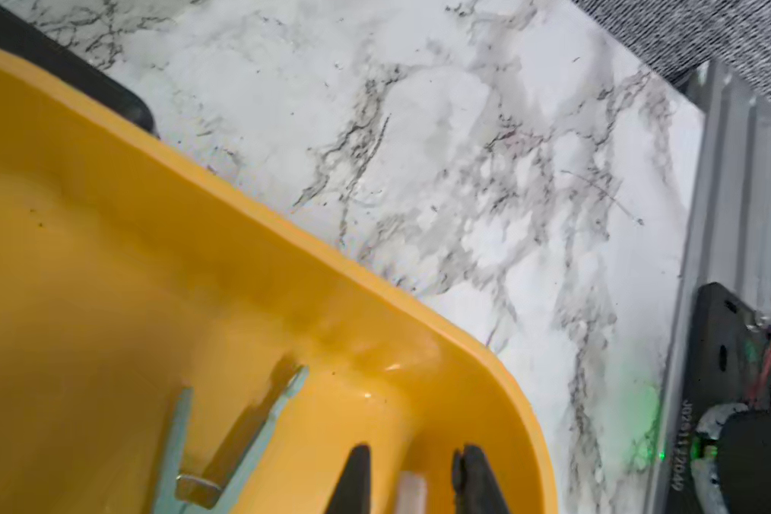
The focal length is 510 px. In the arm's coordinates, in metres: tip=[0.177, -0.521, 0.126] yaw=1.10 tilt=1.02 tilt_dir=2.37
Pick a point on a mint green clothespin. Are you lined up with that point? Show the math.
Mint green clothespin: at (173, 512)
Where the gripper would land if it went straight down: (276, 468)
Offset right in the image ≈ -0.033 m
Offset up in the image ≈ -0.011 m
Image right, in the arm's axes = (cos(yaw), sin(yaw)) = (cos(1.10), sin(1.10)) = (0.454, 0.891)
Image up, in the arm's axes = (-sin(yaw), cos(yaw)) = (-0.891, 0.454)
Move = offset right × image right + offset up × image up = -0.033 × (0.454, 0.891) + (-0.011) × (-0.891, 0.454) = (-0.005, -0.034) m
New position = tip + move = (0.177, -0.521) + (-0.005, -0.034) = (0.172, -0.555) m
Distance to move = √((-0.005)² + (-0.034)²) = 0.034 m
Lined up (within 0.02 m)? 0.034 ≥ 0.02, so no
